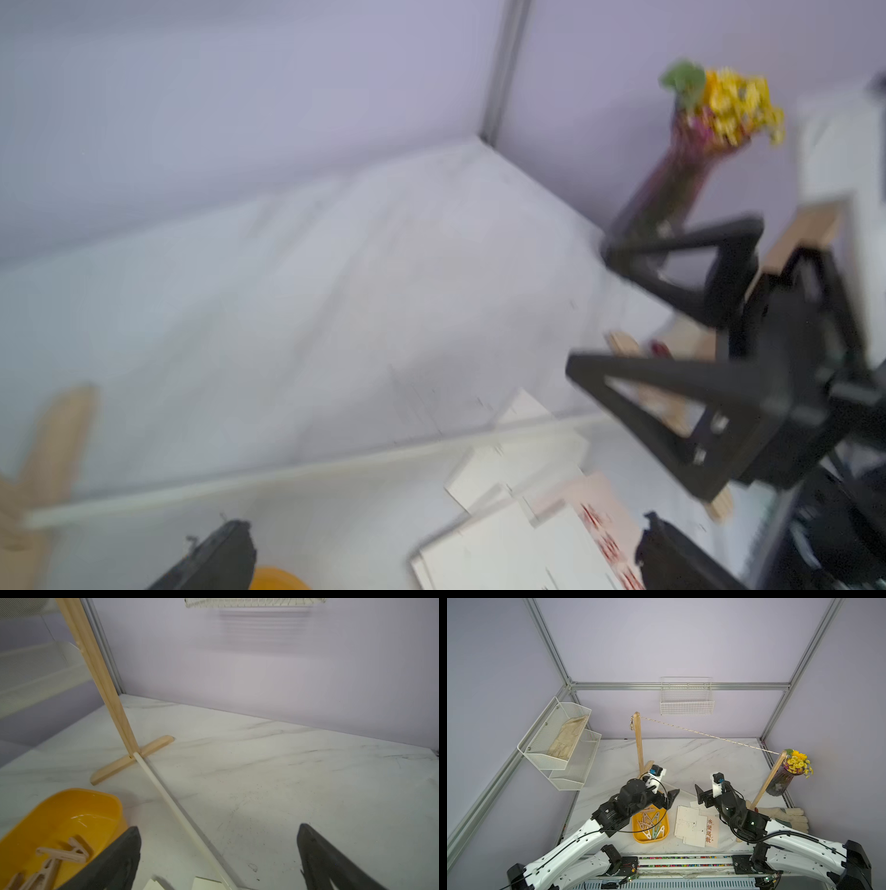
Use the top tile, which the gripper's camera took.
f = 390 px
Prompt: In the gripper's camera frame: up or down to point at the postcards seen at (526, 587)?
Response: Should be down.

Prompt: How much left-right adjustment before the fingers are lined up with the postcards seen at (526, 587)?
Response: I'd say 6.2 cm right.

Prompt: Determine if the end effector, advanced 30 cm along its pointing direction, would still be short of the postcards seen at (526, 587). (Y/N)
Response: N.

